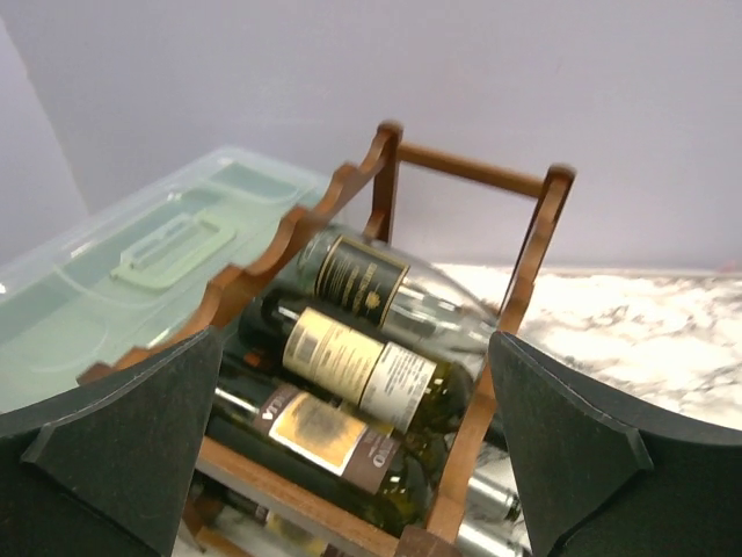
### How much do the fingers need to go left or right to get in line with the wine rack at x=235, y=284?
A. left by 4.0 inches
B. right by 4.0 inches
A.

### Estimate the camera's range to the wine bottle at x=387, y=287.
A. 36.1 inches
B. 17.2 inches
B.

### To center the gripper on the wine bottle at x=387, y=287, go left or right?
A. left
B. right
B.

